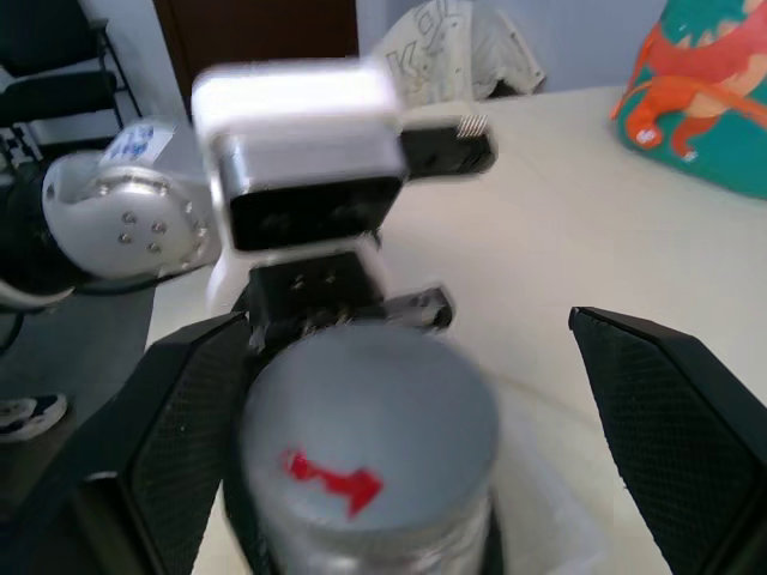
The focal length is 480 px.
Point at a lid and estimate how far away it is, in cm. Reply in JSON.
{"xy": [372, 421], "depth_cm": 7.9}
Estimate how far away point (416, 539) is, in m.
0.070
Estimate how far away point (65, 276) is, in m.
0.219
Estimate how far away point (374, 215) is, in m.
0.122
